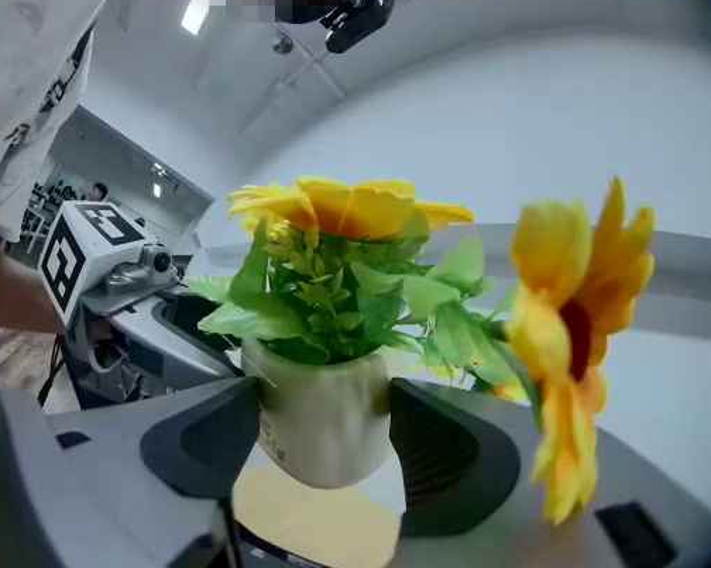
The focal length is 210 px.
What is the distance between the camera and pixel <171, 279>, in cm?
Roughly 16 cm from the viewpoint.
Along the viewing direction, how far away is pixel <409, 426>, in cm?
That's 8 cm.
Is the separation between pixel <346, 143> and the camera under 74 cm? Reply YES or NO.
NO
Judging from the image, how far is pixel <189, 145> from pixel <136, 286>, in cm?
Roughly 320 cm.
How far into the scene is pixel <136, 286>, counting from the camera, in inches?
Roughly 5 in from the viewpoint.
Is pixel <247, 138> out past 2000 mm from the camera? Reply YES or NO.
YES
